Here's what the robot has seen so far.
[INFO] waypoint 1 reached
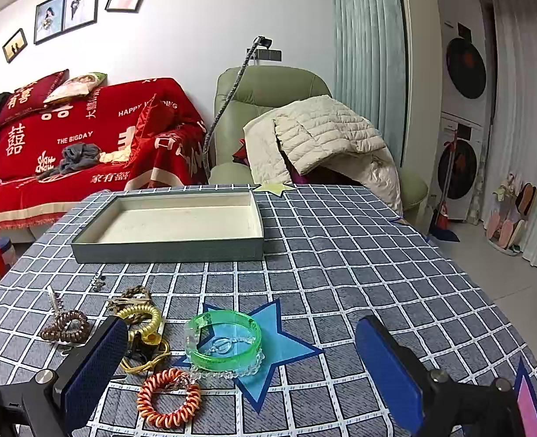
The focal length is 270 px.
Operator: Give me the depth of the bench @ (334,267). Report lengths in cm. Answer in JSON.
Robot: {"result_cm": 36.0}
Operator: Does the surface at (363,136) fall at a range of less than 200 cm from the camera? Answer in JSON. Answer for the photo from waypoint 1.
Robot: {"result": true}
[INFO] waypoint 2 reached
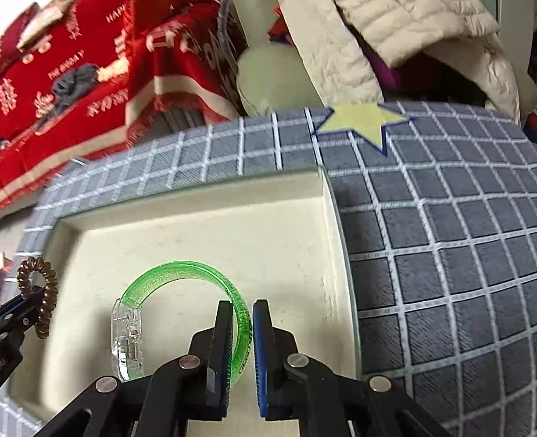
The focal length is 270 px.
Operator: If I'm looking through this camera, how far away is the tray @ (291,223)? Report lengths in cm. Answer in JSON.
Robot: {"result_cm": 21.4}
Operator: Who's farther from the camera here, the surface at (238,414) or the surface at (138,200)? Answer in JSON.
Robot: {"result": "surface at (138,200)"}
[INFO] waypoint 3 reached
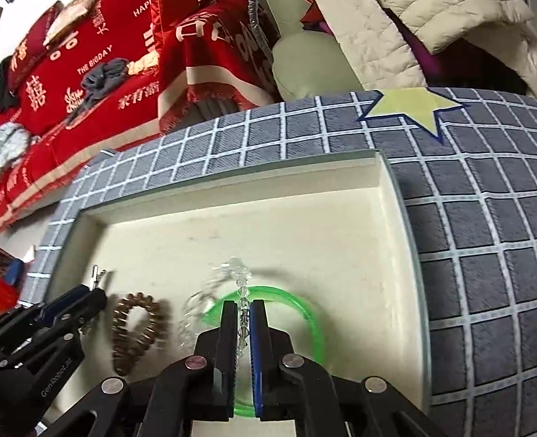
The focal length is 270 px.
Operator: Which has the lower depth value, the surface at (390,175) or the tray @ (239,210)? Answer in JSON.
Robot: {"result": "surface at (390,175)"}
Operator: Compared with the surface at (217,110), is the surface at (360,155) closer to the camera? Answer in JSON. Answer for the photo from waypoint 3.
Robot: {"result": true}
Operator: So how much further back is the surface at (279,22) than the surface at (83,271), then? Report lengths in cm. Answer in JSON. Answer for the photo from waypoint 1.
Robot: {"result_cm": 132.9}
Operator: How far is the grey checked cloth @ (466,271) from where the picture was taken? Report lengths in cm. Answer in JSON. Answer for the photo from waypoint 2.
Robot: {"result_cm": 16.1}
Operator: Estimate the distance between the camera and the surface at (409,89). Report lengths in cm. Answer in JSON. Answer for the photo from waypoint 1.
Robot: {"result_cm": 121.6}
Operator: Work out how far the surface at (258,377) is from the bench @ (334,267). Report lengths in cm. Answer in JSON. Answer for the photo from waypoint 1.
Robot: {"result_cm": 19.9}
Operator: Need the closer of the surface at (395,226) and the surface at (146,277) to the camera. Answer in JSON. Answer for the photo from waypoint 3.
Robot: {"result": "surface at (395,226)"}
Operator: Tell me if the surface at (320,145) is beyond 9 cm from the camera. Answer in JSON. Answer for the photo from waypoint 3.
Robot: {"result": true}
